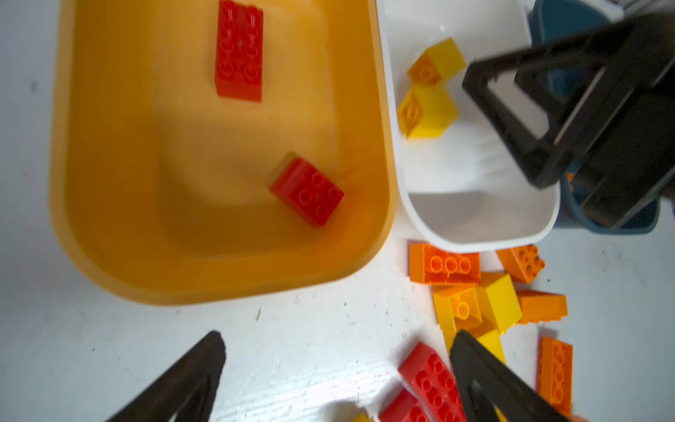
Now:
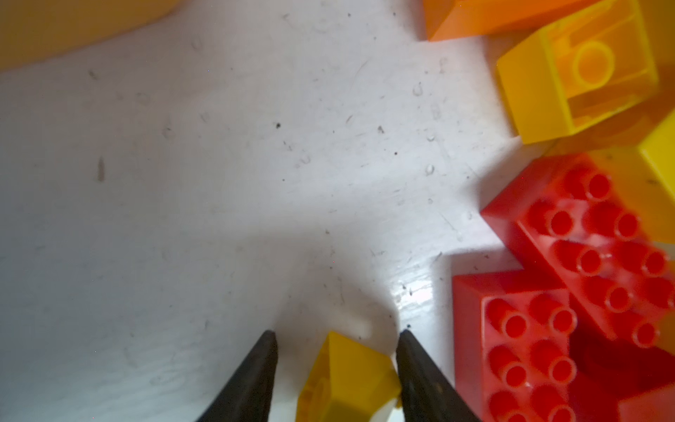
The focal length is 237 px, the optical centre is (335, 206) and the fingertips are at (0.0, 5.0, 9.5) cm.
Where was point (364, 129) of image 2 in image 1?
[380, 312]
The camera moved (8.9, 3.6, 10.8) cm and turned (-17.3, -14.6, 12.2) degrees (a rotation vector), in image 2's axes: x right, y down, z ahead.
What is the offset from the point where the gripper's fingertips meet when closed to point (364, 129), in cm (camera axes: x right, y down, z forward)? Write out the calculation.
Match in image 1: (380, 312)
Lens distortion: small, but non-square pixels can throw off triangulation
Depth ≈ 9.1 cm
Right of the camera ≈ 1.1 cm
Down from the camera ≈ -2.8 cm
From the fingertips = (right, down, depth) − fingertips = (1.1, -2.8, 9.1) − (0.0, 5.0, 9.5) = (1.1, -7.8, -0.4) cm
Would closing now pinch that exact spot? no
